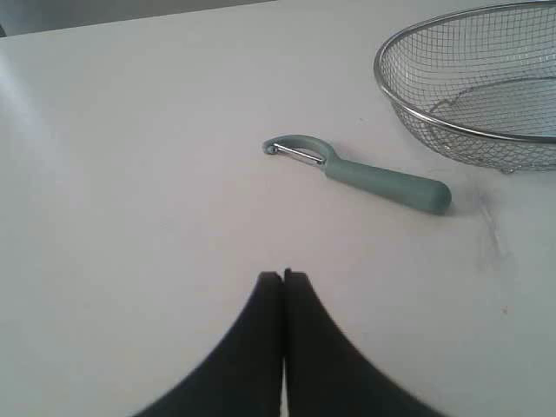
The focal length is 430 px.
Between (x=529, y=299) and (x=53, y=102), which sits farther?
(x=53, y=102)

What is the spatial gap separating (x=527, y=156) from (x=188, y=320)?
29.4 centimetres

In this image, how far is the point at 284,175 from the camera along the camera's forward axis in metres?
0.358

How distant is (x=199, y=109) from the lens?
45.3 cm

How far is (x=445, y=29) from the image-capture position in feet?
1.436

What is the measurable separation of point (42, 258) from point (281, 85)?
0.293 meters

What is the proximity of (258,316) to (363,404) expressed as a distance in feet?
0.112

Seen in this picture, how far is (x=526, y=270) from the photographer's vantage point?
26.9 cm

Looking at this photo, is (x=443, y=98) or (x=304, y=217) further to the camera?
(x=443, y=98)

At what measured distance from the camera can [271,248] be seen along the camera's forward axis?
0.979 ft

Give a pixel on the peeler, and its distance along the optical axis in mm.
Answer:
(365, 174), 325 mm

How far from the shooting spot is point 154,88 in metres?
0.498

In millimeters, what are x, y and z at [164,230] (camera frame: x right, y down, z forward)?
(-84, 31, 320)

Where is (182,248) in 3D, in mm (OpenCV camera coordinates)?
(-67, 42, 305)

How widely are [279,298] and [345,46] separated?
1.616 ft

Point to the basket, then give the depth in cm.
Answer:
(408, 114), 35.0 cm

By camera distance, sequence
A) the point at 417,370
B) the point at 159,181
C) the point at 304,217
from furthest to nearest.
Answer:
the point at 159,181 → the point at 304,217 → the point at 417,370

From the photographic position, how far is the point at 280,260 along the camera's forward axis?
28.9 centimetres

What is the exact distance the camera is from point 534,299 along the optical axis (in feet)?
0.829
